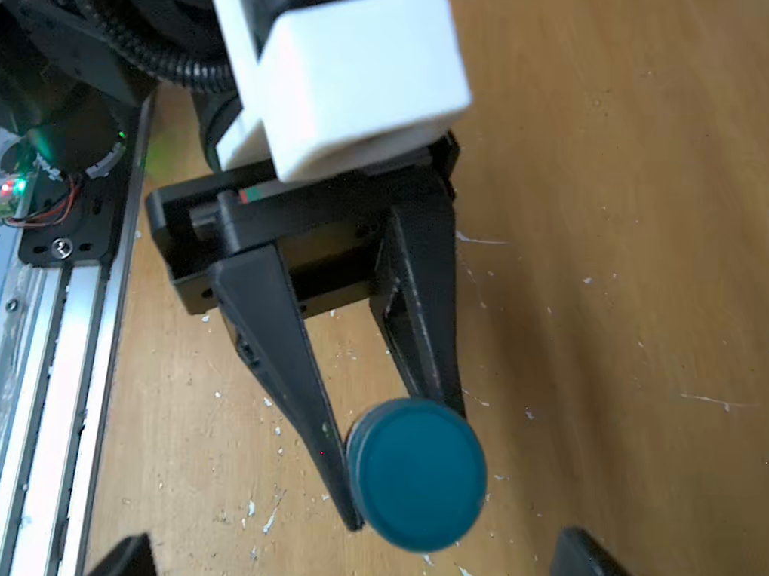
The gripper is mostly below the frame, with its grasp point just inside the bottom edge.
[request] Quick one: fingertip distance to the lid seen at (414,450)? Use a full sentence.
[reply] Measured at the fingertips, my distance to the lid seen at (414,450) is 3.5 cm.
